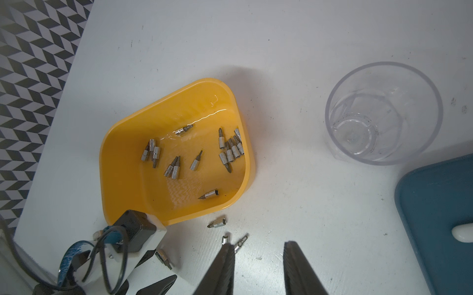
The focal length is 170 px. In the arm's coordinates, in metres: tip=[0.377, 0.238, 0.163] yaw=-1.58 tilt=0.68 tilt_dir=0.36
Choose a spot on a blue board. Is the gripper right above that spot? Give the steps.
Blue board: pixel (434, 191)
Going straight down, the gripper lands at: (276, 207)
Error right in the image: about 0.179 m
Error up in the image: about 0.025 m
Image right, in the arm's axes = (cos(yaw), sin(yaw)) = (cos(-1.58), sin(-1.58)) = (-0.009, -1.000)
Image up, in the arm's axes = (-sin(yaw), cos(yaw)) = (1.000, -0.009)
Move = error right * image right + error up * image up = 0.179 * (-0.009, -1.000) + 0.025 * (1.000, -0.009) = (0.023, -0.179) m
Target = tip + move = (0.377, 0.238) + (0.023, -0.179) = (0.400, 0.059) m
Distance to move = sqrt(0.023^2 + (-0.179)^2) = 0.180 m
Lined up (within 0.02 m)? 0.180 >= 0.02, so no
